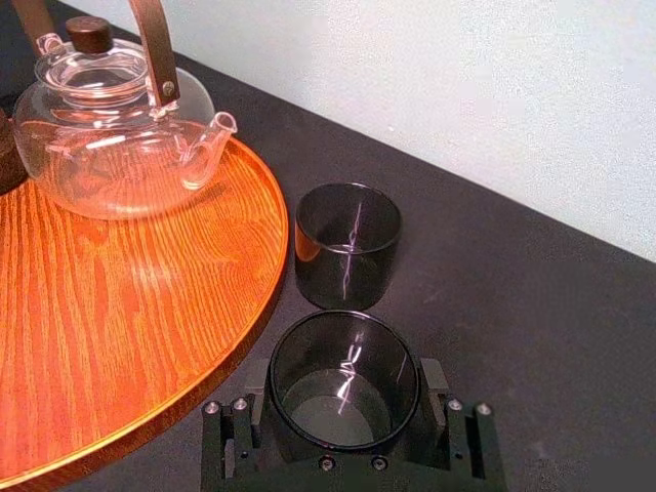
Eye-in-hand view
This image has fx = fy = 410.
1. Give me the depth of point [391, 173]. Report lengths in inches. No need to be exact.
15
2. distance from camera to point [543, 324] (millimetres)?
268
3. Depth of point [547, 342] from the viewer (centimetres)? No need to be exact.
26
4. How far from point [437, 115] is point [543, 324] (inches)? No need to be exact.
8
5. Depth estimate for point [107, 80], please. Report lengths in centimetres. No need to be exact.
26
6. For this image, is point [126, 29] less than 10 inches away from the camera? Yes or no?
No.
